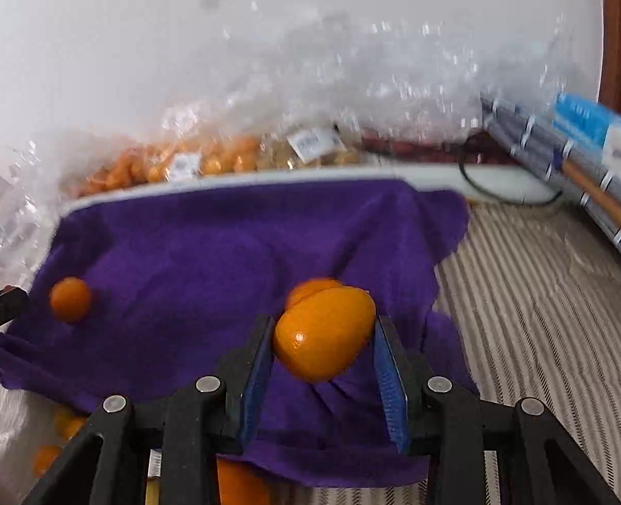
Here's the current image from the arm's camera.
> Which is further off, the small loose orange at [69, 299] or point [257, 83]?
point [257, 83]
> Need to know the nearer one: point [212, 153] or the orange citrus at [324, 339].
orange citrus at [324, 339]
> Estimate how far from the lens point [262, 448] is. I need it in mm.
111
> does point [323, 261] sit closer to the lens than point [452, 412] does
No
